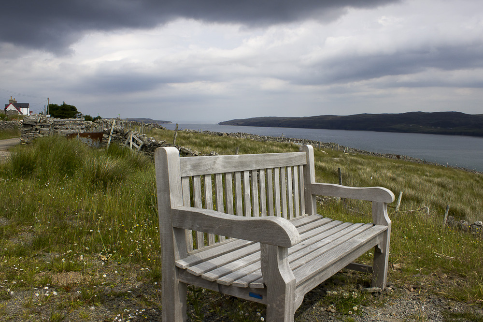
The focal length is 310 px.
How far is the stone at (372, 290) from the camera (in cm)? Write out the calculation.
Edge pixels: (361, 290), (381, 289)
Actual size ~ 18.1 cm
Size in the image = sqrt((381 - 361)**2 + (290 - 289)**2) = 20 px
Depth = focal length * actual size / size in the image = 310 * 18.1 / 20 = 280.6 cm
